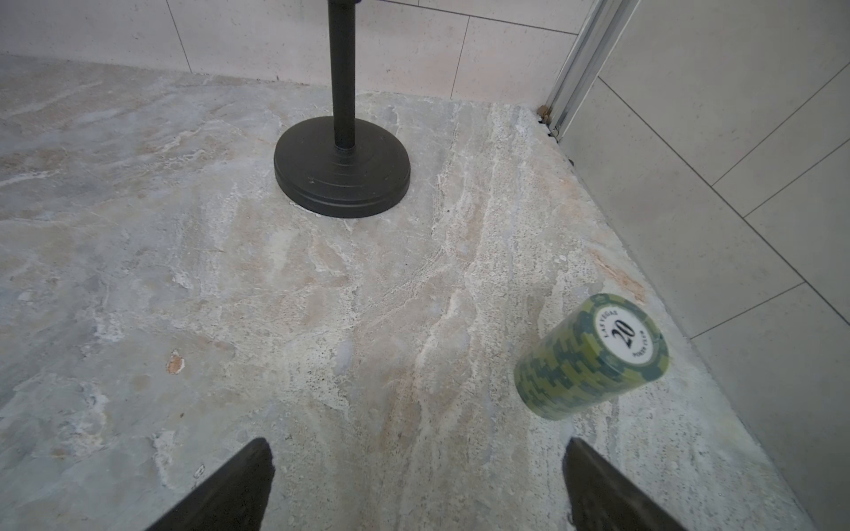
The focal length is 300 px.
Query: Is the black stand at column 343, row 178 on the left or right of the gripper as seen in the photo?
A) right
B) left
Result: B)
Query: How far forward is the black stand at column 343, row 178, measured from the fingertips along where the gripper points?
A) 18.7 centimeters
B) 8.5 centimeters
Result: A)
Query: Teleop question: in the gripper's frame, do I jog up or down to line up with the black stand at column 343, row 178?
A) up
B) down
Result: A)
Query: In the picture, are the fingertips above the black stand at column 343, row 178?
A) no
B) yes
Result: A)
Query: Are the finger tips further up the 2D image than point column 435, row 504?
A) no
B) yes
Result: B)
